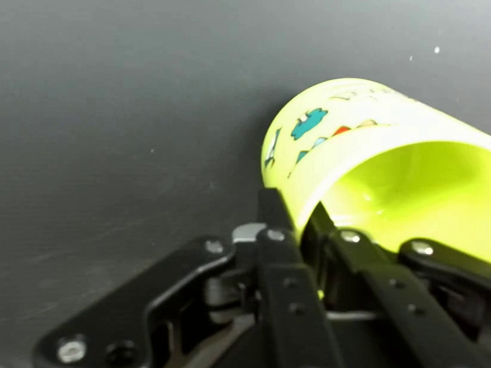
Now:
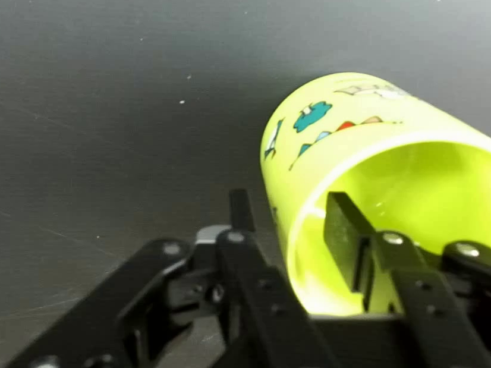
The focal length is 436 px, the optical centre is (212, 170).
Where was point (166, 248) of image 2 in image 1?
on the gripper
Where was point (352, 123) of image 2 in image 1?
moved
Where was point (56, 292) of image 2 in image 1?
[112, 217]
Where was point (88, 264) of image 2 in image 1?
[143, 182]
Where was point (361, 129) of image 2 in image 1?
moved
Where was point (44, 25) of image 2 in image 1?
out of view
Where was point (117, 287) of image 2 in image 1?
on the gripper
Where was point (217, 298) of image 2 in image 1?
on the gripper
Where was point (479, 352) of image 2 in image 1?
on the gripper
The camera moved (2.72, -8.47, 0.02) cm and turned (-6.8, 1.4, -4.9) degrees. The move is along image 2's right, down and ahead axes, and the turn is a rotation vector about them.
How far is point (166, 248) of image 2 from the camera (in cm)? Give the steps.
Match in image 1: it moves with the camera, so can't triangulate
Depth by eye ≈ 11.8 cm
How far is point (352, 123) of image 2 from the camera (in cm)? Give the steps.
Match in image 1: it moved, so can't triangulate
Depth by eye ≈ 15.3 cm
